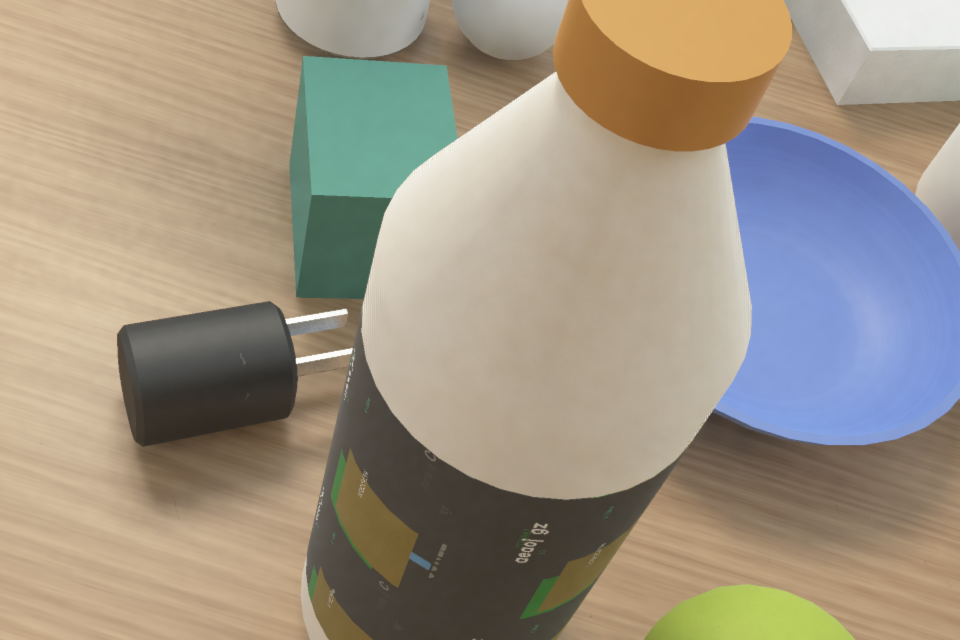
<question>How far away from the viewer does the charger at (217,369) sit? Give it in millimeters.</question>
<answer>Approximately 315 millimeters.</answer>
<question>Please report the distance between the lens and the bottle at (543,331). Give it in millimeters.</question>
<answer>I'd estimate 189 millimeters.</answer>
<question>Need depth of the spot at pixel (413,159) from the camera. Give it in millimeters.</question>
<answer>The depth is 349 millimeters.</answer>
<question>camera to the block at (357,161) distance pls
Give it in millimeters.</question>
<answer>That's 344 millimeters.</answer>
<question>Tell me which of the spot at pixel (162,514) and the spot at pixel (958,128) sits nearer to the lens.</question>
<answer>The spot at pixel (162,514), by the look of it.</answer>
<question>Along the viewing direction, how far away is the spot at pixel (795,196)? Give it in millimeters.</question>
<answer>Maybe 422 millimeters.</answer>
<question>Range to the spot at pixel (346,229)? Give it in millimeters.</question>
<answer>348 millimeters.</answer>
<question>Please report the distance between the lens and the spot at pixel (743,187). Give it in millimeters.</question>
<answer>Looks like 421 millimeters.</answer>
